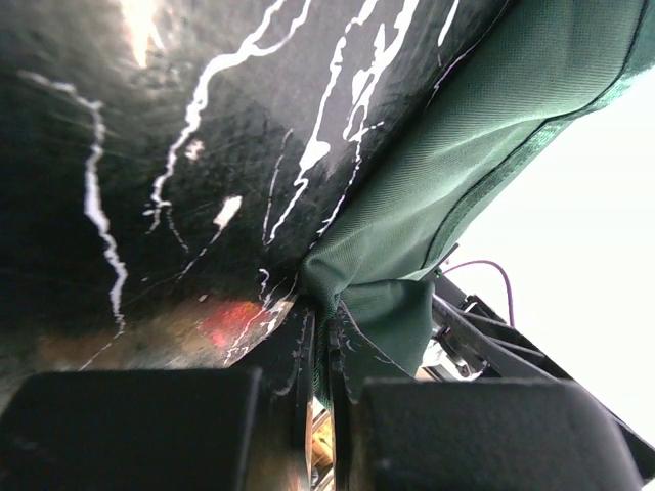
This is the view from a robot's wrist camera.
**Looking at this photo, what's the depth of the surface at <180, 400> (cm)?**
3.4 centimetres

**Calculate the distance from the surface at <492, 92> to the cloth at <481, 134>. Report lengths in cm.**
1.2 centimetres

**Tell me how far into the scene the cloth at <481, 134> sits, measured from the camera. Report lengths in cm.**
11.3 centimetres

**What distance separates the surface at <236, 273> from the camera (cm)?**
9.2 centimetres

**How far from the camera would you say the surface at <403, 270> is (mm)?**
185 millimetres

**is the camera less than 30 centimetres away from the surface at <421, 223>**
Yes

